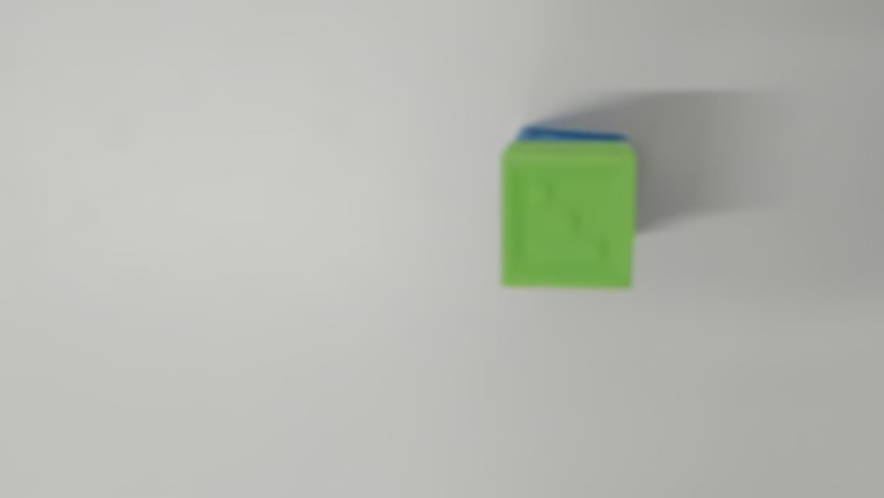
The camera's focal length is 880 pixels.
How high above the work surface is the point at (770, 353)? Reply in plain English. The point at (770, 353) is 0.0 cm above the work surface.
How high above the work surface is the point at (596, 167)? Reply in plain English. Relative to the work surface, the height of the point at (596, 167) is 10.2 cm.
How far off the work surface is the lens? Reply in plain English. The lens's height over the work surface is 44.9 cm.
